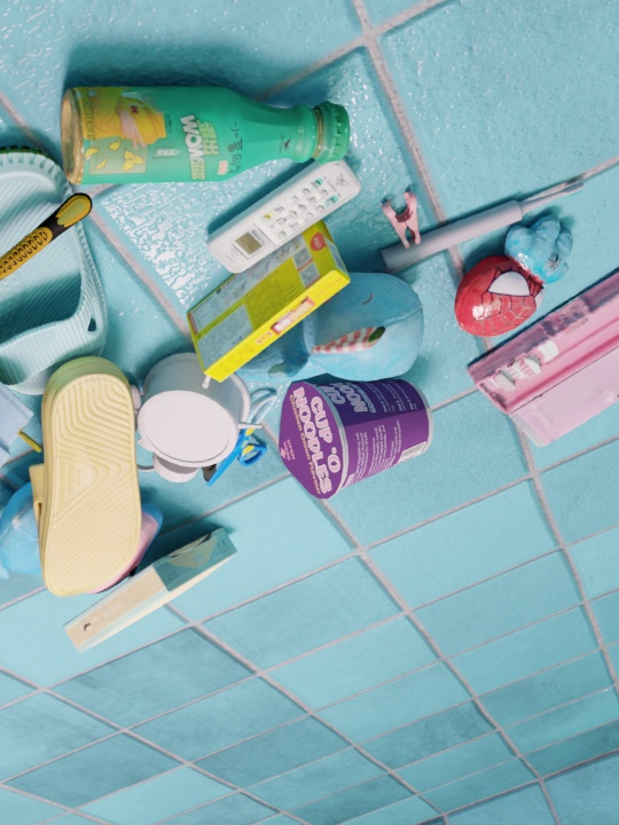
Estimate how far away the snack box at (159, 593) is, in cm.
122.1
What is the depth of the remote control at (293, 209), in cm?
87.6
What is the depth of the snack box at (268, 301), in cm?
91.5
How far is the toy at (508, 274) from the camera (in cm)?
99.1
